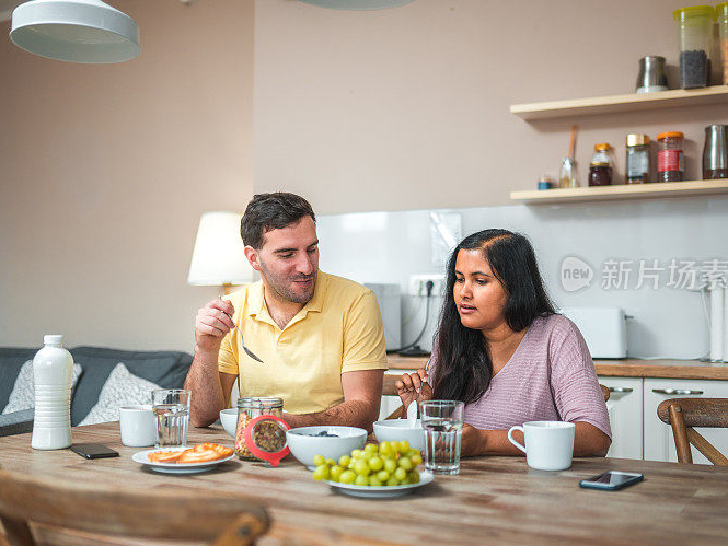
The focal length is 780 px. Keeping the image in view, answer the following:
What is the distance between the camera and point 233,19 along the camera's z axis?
425 centimetres

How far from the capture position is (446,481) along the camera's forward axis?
4.12ft

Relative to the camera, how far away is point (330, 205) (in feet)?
12.6

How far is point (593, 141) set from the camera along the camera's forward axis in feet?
10.9

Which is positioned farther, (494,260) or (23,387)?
(23,387)

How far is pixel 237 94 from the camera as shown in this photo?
4229 mm

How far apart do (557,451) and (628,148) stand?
2.17m

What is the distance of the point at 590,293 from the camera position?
10.9ft

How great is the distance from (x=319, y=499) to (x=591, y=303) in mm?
2418

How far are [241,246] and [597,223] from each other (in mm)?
1634

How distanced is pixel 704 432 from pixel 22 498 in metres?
2.38

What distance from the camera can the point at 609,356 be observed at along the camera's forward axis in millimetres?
2960

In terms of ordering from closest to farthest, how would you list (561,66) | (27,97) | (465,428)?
(465,428) < (561,66) < (27,97)

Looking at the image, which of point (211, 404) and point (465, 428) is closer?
point (465, 428)

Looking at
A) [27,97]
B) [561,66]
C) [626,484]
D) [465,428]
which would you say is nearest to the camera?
[626,484]

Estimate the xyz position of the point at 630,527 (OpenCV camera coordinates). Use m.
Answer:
(0.34, 0.32, 0.98)

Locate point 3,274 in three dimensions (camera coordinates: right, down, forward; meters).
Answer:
(-2.30, 0.01, 4.98)

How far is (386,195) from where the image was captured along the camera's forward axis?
3.73m

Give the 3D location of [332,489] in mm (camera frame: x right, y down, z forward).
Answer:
(-49, 334, 1199)

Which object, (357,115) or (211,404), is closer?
(211,404)

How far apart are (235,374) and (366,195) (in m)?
1.78

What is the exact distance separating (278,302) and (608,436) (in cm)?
99

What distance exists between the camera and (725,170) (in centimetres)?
299
